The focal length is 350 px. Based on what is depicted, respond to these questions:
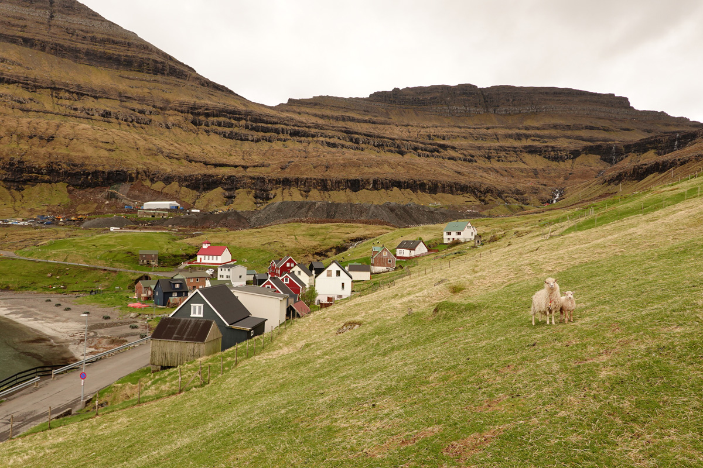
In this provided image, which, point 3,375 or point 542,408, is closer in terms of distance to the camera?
point 542,408

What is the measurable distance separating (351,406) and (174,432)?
10.7 metres

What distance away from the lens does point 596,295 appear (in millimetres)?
19500

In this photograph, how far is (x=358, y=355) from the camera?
23.4m

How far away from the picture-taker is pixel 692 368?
9609 mm

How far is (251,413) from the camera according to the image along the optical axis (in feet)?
58.1

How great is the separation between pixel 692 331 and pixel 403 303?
24104 mm

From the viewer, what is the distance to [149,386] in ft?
109

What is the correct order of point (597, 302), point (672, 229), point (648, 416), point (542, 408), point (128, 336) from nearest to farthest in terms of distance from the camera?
point (648, 416)
point (542, 408)
point (597, 302)
point (672, 229)
point (128, 336)

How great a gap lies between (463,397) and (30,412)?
159ft

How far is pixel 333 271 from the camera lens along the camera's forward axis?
73000 millimetres

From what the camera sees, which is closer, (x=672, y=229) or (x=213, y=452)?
(x=213, y=452)

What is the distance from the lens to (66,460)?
1895cm

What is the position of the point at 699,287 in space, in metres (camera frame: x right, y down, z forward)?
(14.96, 2.31, 15.20)

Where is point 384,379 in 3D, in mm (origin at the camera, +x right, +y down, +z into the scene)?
(1554, 6836, 16594)

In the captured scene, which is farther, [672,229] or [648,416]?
[672,229]

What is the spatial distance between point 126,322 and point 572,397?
89.2 m

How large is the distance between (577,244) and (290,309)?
42656mm

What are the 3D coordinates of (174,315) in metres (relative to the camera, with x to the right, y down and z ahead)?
(-22.87, 10.58, 45.75)

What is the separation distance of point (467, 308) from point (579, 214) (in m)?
56.1

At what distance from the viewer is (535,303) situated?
58.3ft

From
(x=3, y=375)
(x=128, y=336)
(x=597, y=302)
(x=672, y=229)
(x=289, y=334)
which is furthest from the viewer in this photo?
(x=128, y=336)

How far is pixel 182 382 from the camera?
31656mm
